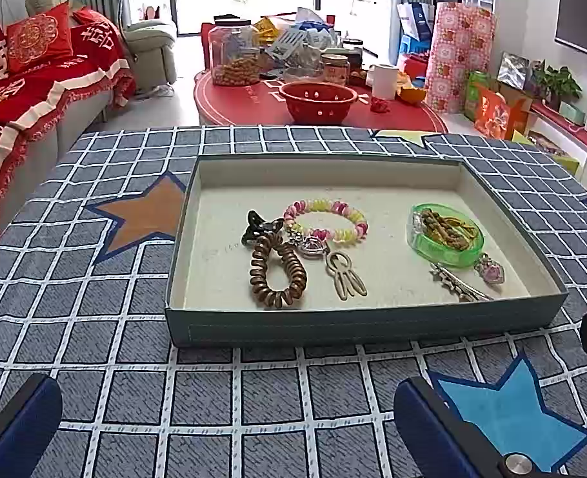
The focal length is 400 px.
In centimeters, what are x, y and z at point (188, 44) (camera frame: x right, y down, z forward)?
(-109.5, -218.9, 396.7)

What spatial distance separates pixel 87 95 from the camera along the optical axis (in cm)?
154.2

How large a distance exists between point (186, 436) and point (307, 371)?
8.1 centimetres

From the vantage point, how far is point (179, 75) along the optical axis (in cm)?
294.6

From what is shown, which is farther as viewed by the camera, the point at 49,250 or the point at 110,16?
the point at 110,16

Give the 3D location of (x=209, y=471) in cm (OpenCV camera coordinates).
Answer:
(-3.9, 11.7, 17.3)

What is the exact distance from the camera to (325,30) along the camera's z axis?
132.4 centimetres

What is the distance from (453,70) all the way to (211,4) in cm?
311.3

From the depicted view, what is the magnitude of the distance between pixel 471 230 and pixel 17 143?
1.187m

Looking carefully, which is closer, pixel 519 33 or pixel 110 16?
pixel 519 33

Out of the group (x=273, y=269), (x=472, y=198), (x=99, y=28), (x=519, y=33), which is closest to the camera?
(x=273, y=269)

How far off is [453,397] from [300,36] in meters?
1.337

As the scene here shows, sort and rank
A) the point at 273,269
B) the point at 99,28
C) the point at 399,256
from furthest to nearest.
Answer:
1. the point at 99,28
2. the point at 399,256
3. the point at 273,269

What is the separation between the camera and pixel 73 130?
1.501m

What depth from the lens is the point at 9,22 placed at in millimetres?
2015

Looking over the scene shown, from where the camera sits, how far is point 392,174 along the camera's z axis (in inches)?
16.19

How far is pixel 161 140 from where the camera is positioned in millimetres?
504

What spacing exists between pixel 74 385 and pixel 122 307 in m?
0.071

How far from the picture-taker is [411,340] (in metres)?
0.254

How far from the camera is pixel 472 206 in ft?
1.301

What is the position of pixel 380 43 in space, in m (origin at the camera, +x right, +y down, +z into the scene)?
(0.918, -1.917, 3.556)

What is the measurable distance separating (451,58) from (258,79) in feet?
5.787

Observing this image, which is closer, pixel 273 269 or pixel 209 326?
pixel 209 326
